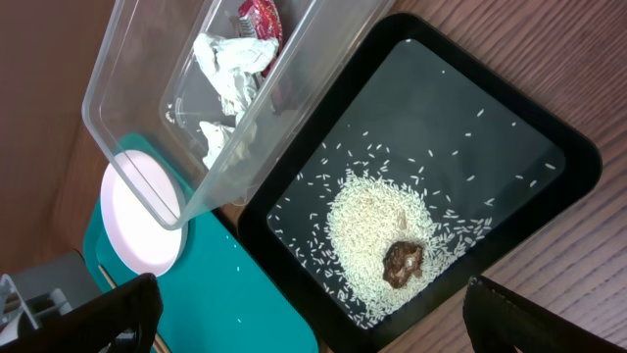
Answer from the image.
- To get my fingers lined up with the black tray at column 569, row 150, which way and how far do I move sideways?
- right by 0.188m
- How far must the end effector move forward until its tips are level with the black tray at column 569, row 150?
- around 0.146m
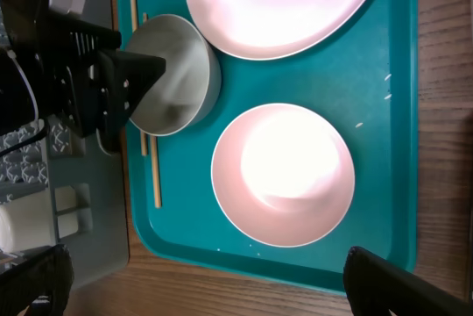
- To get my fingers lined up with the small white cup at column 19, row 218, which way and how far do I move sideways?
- left by 0.216m
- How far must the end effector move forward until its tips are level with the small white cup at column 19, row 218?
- around 0.192m
